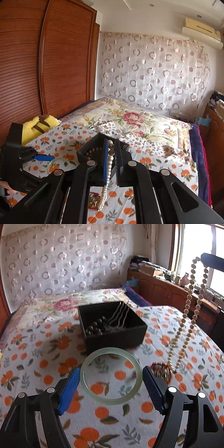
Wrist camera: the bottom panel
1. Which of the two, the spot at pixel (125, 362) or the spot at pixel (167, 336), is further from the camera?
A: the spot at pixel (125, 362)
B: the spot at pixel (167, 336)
B
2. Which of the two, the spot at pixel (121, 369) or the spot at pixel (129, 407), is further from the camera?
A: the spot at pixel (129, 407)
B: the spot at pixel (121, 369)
B
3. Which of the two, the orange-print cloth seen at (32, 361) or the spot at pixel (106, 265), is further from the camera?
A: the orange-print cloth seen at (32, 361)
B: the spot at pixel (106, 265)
B
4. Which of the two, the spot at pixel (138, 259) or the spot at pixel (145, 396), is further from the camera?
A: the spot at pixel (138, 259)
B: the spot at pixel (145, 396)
A
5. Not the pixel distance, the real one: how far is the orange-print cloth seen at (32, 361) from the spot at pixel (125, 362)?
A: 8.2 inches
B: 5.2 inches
A
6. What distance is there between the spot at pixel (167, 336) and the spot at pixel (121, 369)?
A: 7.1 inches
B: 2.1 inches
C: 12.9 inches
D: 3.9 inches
A
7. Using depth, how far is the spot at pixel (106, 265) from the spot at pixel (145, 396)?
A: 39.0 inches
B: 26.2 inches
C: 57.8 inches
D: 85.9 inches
D
